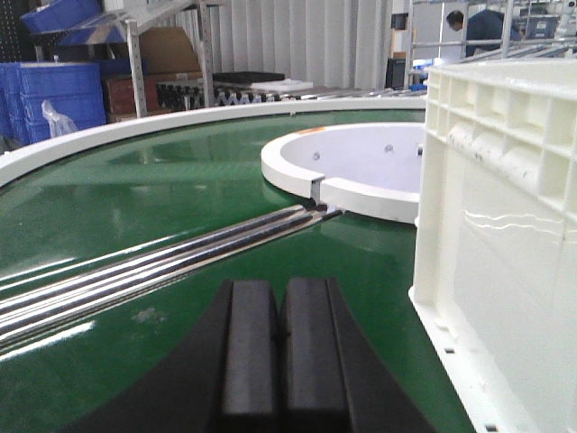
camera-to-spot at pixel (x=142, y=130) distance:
127.6 centimetres
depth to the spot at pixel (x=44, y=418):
32.0 centimetres
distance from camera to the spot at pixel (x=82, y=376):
35.9 centimetres
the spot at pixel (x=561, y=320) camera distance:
23.7 centimetres
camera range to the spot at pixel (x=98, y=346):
39.5 centimetres
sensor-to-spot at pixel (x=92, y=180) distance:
87.3 centimetres
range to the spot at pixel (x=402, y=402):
7.6 centimetres
